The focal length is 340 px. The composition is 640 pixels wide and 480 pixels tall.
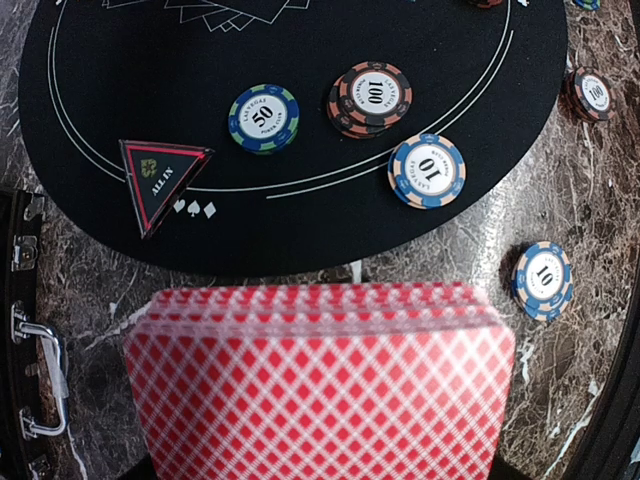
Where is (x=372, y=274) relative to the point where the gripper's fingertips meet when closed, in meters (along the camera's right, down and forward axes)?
(0.032, -0.036, 0.096)

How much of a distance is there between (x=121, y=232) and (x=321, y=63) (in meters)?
0.167

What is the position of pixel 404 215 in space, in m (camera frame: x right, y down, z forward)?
(0.051, -0.014, 0.184)

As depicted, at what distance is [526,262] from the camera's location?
0.167m

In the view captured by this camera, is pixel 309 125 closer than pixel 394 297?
No

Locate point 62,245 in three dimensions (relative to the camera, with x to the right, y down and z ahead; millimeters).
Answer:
(-187, 3, 211)

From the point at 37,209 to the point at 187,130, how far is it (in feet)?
0.467

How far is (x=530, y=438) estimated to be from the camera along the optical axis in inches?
6.96

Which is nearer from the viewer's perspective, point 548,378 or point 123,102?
point 548,378

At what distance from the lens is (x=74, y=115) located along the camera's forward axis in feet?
0.685

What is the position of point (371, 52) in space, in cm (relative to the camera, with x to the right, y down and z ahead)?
(3.7, -11.6, 18.6)

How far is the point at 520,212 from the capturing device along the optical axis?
179 mm

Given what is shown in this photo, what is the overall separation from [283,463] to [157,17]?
279 millimetres

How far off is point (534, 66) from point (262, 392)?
24.5cm

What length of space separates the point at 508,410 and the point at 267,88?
0.816ft

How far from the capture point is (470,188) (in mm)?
180

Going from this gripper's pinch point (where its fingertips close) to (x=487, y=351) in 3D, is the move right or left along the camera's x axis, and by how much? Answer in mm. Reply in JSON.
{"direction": "right", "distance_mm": 24}

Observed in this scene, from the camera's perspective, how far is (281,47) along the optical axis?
192 mm

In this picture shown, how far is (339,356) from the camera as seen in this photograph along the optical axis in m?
0.046

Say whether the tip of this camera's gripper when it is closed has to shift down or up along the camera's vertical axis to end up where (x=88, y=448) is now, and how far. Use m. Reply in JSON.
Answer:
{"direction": "down", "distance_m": 0.122}

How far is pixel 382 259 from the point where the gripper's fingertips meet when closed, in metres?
0.112

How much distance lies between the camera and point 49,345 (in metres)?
0.200

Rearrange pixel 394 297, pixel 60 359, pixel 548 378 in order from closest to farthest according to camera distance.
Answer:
1. pixel 394 297
2. pixel 548 378
3. pixel 60 359

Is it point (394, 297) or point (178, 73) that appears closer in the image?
point (394, 297)

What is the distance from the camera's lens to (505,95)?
178mm

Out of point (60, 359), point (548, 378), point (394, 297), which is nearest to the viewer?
point (394, 297)

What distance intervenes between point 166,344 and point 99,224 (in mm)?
202
